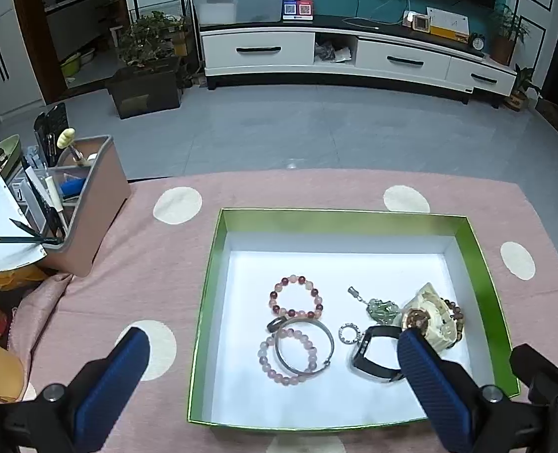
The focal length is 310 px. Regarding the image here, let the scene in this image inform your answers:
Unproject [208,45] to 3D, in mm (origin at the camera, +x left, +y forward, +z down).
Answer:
(370, 1406, -981)

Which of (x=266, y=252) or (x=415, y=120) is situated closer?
(x=266, y=252)

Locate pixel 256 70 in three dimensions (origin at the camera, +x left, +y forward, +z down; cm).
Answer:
(11.9, 154.9, -87.4)

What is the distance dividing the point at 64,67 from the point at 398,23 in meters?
2.81

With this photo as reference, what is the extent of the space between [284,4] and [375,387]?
5.701ft

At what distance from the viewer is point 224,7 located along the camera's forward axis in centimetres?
127.4

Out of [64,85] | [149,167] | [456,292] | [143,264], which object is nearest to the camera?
[456,292]

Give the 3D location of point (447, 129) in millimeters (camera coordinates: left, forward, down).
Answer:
(-927, 1445, -544)

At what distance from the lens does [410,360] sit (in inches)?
3.75

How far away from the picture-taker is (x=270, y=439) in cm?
22.6

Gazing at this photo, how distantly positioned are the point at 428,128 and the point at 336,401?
156.0cm

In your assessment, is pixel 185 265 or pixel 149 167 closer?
pixel 185 265

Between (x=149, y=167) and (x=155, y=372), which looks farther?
(x=149, y=167)

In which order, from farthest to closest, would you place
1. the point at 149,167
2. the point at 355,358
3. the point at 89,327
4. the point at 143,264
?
the point at 149,167 > the point at 143,264 > the point at 89,327 > the point at 355,358

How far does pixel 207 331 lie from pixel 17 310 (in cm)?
27.5

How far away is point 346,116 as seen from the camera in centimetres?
145.2

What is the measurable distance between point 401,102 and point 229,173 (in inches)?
61.14

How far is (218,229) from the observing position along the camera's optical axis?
0.29m

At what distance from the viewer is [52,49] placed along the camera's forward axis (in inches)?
65.78

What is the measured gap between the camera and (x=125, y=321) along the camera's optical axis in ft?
0.98

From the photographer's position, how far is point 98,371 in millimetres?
73

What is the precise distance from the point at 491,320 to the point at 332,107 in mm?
1460

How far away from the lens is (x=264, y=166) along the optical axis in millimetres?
1187
